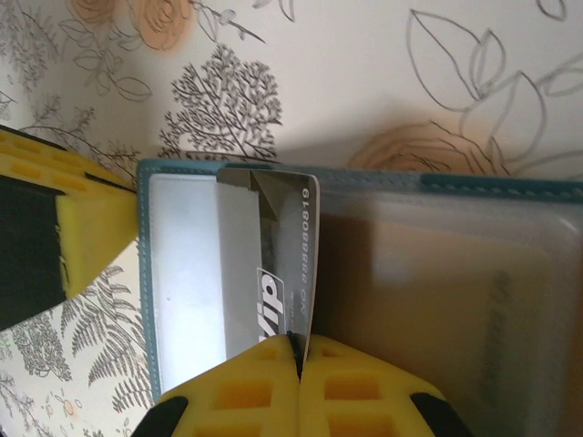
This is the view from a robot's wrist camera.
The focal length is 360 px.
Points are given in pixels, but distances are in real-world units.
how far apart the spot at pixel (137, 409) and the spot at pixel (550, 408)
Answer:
Approximately 0.168 m.
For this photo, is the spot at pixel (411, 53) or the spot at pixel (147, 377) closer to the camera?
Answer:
The spot at pixel (411, 53).
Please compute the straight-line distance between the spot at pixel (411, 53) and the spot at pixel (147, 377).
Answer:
Approximately 0.164 m.
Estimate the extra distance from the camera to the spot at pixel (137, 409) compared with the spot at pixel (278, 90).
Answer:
Approximately 0.066 m.
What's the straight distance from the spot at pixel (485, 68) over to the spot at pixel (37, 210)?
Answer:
Approximately 0.118 m.
